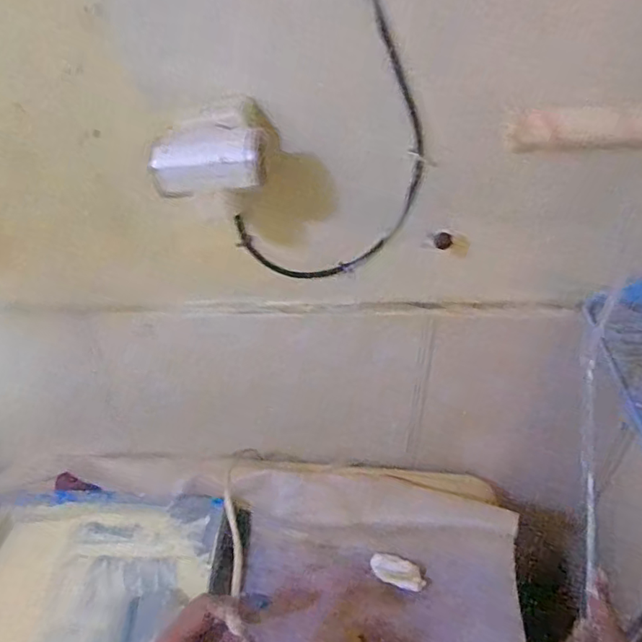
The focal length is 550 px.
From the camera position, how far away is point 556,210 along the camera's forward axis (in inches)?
20.39

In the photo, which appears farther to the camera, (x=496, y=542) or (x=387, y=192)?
(x=496, y=542)

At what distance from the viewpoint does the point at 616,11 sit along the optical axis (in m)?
0.444

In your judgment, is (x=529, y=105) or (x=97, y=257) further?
(x=97, y=257)

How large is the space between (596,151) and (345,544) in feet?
1.565

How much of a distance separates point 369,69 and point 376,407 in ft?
1.213

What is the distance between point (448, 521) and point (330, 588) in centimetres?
15.8

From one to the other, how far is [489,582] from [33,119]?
2.143 ft

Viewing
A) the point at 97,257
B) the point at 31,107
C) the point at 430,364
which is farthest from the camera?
the point at 430,364

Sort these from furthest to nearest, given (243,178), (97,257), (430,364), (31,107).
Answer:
(430,364), (97,257), (31,107), (243,178)

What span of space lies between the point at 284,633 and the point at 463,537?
0.759 feet

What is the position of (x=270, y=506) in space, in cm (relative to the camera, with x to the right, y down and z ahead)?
(-6.3, 23.5, 67.9)

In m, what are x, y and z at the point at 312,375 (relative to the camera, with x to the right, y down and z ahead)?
(-0.011, 0.067, 0.664)

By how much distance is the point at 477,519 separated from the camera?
63.1 cm

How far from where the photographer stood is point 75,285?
597 mm

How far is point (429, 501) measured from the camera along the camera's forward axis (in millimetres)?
656

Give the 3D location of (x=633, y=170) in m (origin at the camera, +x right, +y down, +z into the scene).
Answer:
(0.249, -0.118, 0.482)

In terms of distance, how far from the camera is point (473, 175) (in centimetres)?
51.4

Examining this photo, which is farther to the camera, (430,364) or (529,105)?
(430,364)

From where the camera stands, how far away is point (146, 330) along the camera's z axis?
2.114 ft

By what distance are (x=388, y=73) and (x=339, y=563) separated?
514 mm

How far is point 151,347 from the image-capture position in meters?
0.658

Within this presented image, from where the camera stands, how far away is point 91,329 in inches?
25.03
